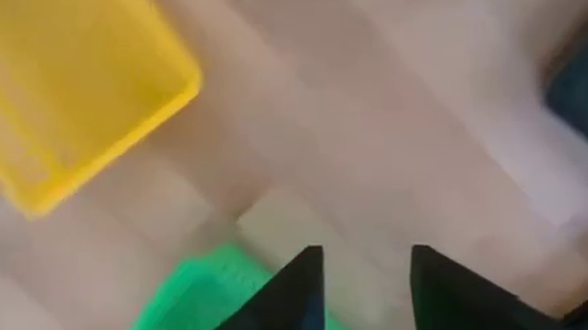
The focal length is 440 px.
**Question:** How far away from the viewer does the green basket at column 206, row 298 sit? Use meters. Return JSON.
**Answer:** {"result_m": 0.29}

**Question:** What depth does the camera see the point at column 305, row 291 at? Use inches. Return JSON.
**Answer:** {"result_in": 3}

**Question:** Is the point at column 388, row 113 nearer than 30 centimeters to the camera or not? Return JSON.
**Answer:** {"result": true}

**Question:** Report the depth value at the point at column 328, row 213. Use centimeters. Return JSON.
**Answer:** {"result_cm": 27}

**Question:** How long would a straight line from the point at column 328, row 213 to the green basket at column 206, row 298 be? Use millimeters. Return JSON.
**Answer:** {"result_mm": 100}

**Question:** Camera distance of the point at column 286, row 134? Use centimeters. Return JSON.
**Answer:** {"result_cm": 26}

